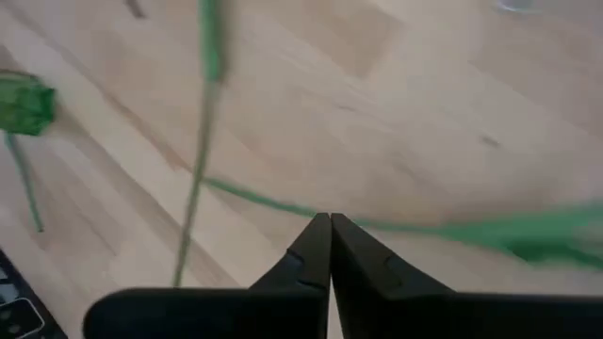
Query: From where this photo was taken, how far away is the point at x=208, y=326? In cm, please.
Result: ~3.5 cm
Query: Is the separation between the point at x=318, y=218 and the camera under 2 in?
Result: no
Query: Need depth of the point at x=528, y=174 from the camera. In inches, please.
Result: ~7.3 in
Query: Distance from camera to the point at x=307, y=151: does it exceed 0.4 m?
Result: no
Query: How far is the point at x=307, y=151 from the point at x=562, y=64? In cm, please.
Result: ~16.9 cm
